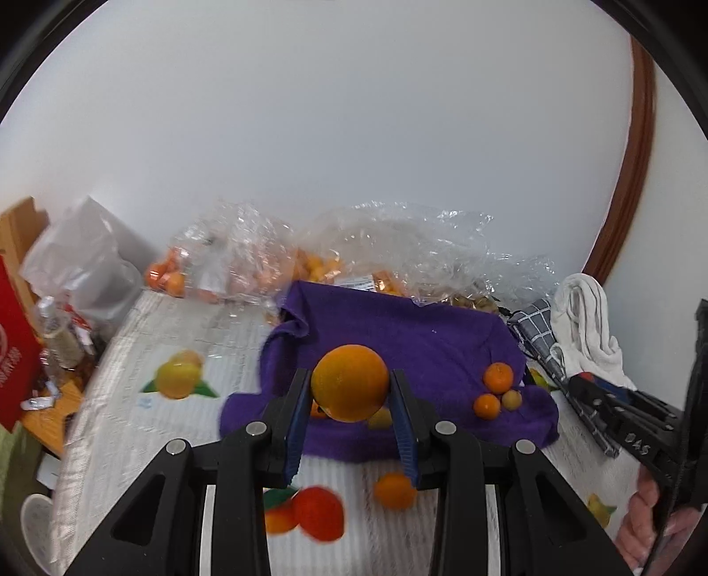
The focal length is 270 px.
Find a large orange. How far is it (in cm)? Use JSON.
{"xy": [350, 379], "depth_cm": 10.6}
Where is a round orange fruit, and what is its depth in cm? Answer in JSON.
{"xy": [498, 379], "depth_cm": 29.4}
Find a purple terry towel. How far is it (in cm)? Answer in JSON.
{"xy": [443, 347], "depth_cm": 35.8}
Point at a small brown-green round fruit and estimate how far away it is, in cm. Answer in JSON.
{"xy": [512, 398], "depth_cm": 27.9}
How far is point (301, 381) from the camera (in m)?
0.10
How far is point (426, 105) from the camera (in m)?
0.32
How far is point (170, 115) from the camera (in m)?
0.29
